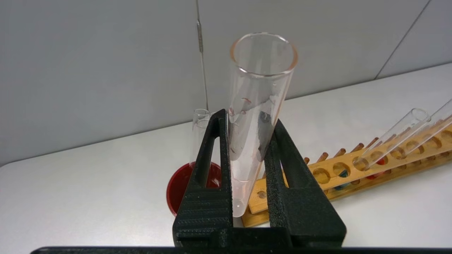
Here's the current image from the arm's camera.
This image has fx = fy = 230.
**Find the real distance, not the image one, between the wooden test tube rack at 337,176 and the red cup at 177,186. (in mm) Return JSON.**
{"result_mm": 205}

